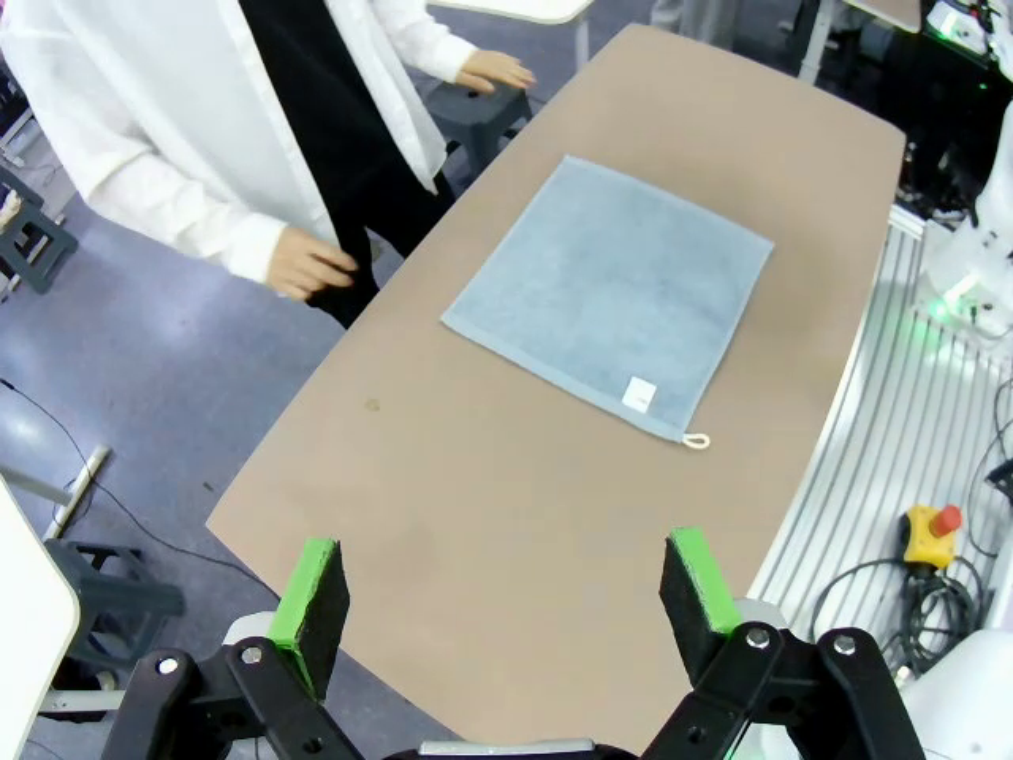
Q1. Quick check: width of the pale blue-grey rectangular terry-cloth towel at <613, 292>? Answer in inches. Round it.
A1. 13 in

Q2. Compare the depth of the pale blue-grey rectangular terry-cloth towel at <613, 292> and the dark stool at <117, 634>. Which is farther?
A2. the dark stool

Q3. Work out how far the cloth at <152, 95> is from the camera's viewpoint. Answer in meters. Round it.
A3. 0.54 m

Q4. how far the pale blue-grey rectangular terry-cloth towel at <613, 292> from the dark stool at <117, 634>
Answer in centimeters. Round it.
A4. 184 cm

